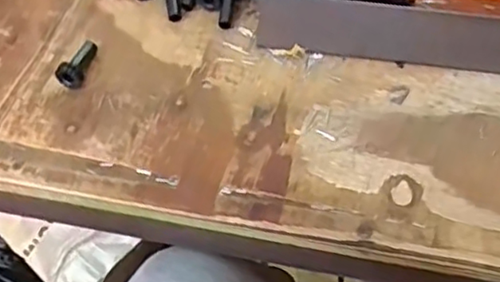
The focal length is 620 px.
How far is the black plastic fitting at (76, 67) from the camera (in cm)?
44.2
